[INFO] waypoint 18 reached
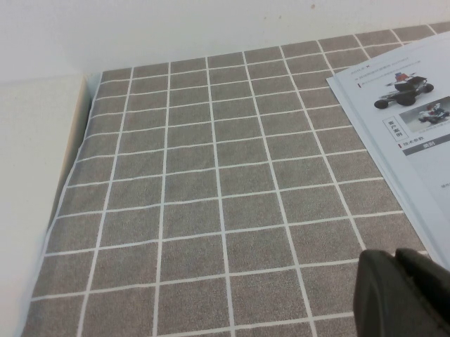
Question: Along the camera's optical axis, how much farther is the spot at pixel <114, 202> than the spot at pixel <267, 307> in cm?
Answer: 7.8cm

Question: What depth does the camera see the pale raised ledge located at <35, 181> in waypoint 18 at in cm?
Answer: 35.5cm

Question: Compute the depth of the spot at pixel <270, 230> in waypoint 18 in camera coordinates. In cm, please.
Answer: 30.2cm

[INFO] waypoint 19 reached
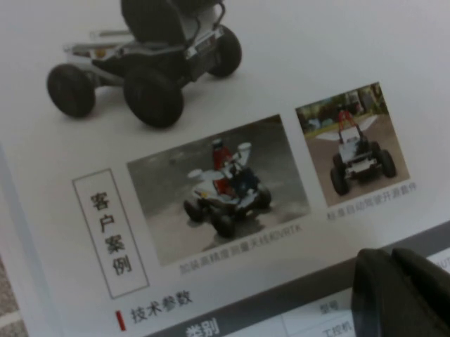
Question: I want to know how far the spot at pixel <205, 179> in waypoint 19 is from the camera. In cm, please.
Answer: 13.8cm

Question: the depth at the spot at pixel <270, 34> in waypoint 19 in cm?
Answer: 14.8cm

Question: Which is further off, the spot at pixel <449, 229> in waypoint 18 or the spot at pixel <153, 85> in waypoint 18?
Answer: The spot at pixel <153, 85> in waypoint 18

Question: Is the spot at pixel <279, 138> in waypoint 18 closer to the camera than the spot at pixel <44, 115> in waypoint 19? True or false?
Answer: False

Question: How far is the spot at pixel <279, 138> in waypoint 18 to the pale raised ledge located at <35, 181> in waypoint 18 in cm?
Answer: 21.0cm

